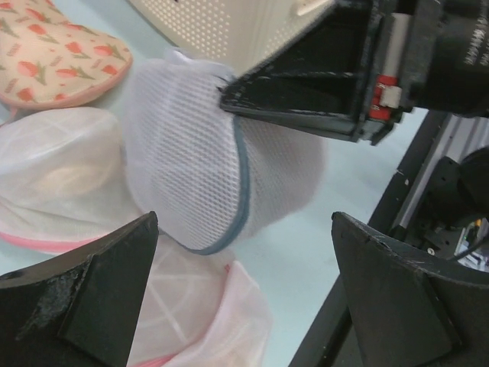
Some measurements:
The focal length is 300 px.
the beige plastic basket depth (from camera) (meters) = 0.393
